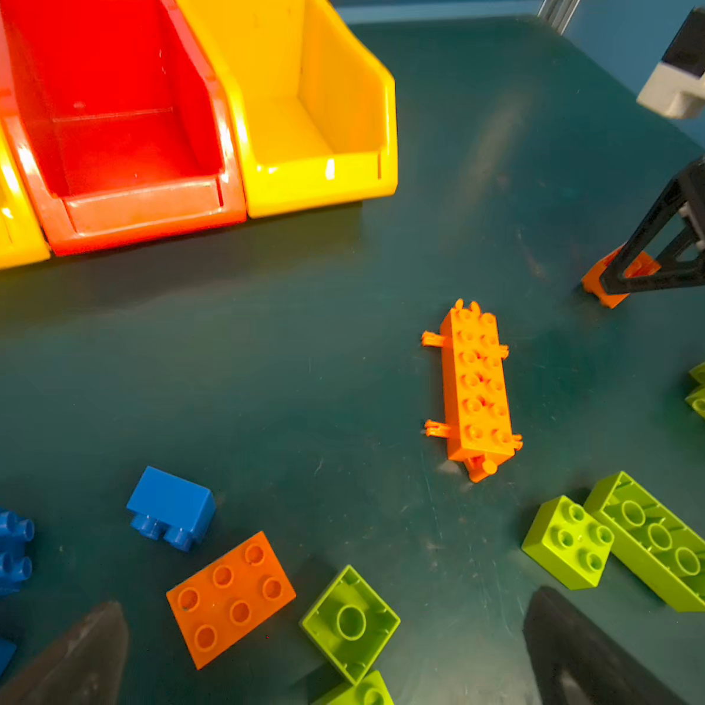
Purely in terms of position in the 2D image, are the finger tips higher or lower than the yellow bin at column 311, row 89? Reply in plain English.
The finger tips are lower in the 2D image.

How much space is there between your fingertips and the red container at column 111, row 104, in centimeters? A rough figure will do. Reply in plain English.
The gap is 39cm.

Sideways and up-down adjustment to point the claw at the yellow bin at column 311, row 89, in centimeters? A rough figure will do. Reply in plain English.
0cm left and 15cm up, roughly.

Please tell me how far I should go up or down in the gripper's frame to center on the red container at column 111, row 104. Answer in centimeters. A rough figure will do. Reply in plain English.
Go 13cm up.

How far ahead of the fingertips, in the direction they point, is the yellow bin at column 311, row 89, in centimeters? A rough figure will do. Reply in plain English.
I'd say 36cm.

